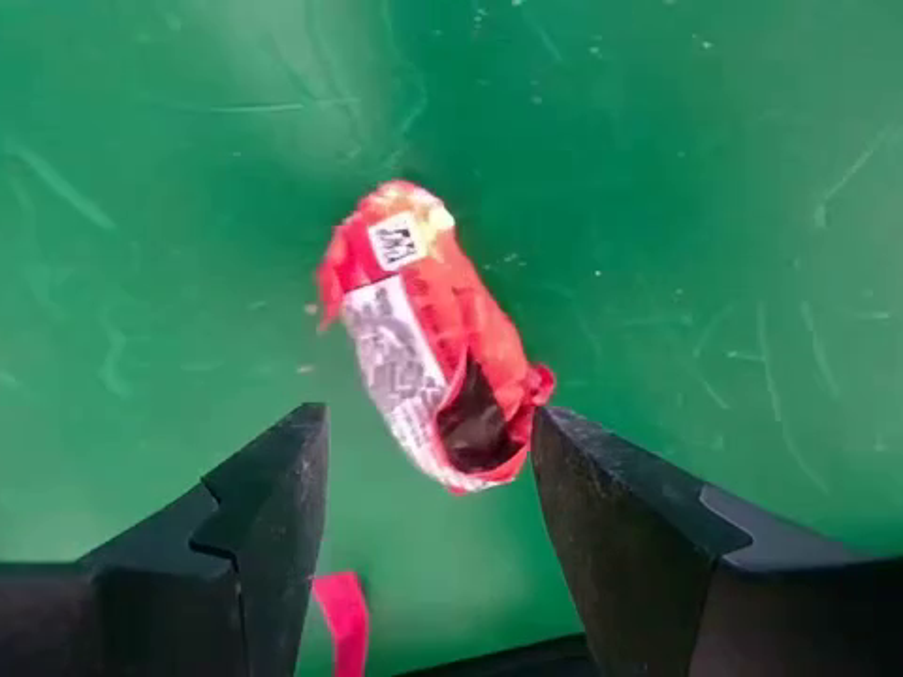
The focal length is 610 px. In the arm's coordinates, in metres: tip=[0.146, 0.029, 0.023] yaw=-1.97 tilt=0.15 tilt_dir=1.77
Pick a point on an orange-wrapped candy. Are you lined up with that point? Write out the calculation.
Orange-wrapped candy: pixel (456, 386)
Where the gripper would land: (451, 408)
Offset right in the picture ≈ 0.001 m
Offset up in the picture ≈ 0.005 m
Picture right, in the arm's axes = (cos(yaw), sin(yaw)) = (cos(-1.97), sin(-1.97)) = (-0.389, -0.921)
Picture up, in the arm's axes = (-sin(yaw), cos(yaw)) = (0.921, -0.389)
Move = offset right × picture right + offset up × picture up = 0.001 × (-0.389, -0.921) + 0.005 × (0.921, -0.389) = (0.004, -0.003) m
Target = tip + move = (0.146, 0.029) + (0.004, -0.003) = (0.150, 0.026) m
Distance to move = √(0.004² + (-0.003)²) = 0.005 m
Lined up (within 0.02 m)? 0.005 < 0.02, so yes
